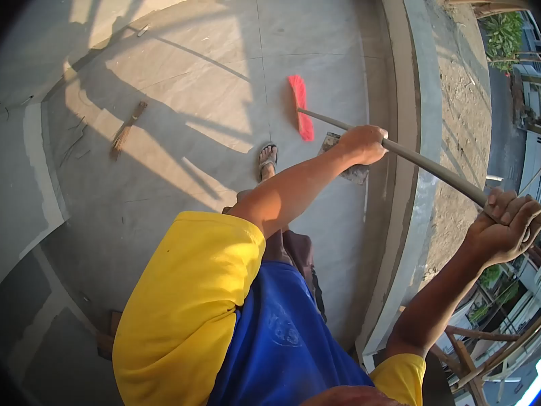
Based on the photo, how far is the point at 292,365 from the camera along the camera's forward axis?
6.21 inches

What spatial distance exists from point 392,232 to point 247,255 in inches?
50.23

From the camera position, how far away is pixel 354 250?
1.437 m

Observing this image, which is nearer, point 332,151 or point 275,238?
point 332,151

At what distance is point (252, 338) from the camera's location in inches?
6.35

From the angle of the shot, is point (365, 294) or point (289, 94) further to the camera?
point (365, 294)

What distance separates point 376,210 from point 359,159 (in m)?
1.078

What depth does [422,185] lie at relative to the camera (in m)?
0.863

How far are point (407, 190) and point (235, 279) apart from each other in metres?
1.153

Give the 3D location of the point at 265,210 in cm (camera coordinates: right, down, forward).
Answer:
(-0.7, 1.1, 30.3)

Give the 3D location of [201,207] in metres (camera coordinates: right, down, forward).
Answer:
(-0.479, 0.028, 1.396)

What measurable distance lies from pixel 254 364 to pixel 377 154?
0.405m

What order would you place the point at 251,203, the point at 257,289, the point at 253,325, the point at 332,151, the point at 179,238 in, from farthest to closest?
the point at 332,151 → the point at 251,203 → the point at 257,289 → the point at 179,238 → the point at 253,325

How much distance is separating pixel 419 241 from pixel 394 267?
0.248 meters

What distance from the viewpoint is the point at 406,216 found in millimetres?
997

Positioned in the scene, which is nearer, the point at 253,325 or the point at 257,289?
the point at 253,325

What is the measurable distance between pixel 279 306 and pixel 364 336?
2.042 m

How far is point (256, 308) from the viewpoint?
20.3cm

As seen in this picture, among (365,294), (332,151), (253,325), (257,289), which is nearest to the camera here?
(253,325)

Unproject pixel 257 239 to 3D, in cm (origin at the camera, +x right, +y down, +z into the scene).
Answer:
(-1.7, 4.7, 26.2)

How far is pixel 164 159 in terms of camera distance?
4.102ft

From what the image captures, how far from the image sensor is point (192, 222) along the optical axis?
235 millimetres

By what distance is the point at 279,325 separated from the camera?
0.203 m
